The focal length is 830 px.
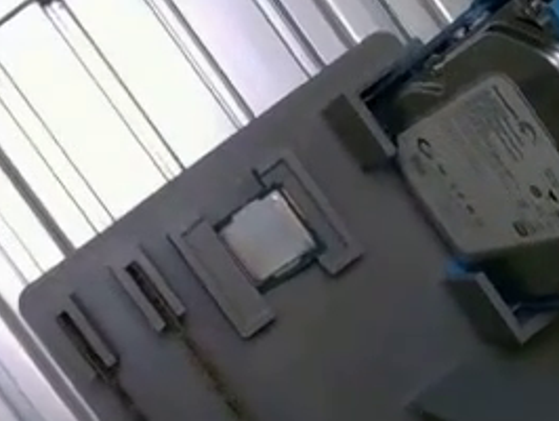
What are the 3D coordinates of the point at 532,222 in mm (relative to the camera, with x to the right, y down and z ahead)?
(87, 5, 307)

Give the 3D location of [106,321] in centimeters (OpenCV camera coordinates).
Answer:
(-7.6, 4.8, 35.7)

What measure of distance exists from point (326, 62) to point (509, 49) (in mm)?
142

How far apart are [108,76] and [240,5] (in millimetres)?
67

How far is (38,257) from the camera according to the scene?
36.4 centimetres

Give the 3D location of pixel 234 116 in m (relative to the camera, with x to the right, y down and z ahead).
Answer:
(-0.021, -0.041, 0.384)

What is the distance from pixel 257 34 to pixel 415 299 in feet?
0.45

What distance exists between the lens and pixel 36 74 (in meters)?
0.37

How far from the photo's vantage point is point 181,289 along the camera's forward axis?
36.3cm

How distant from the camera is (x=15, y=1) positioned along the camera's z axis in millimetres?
370

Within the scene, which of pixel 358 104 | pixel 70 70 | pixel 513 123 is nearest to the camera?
pixel 513 123

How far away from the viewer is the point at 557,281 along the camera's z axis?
1.045ft

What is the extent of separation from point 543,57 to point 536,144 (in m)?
0.04

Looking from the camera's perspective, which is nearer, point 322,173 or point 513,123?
point 513,123

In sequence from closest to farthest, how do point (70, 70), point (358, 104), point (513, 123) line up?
point (513, 123) → point (358, 104) → point (70, 70)

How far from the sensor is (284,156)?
1.206ft

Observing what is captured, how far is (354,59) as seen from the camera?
390 millimetres

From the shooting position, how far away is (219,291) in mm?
358

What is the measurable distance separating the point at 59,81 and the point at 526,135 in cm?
20.1

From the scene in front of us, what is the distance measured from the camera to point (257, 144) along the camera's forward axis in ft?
1.24

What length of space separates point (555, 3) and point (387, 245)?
0.16m

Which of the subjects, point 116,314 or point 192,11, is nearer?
point 116,314
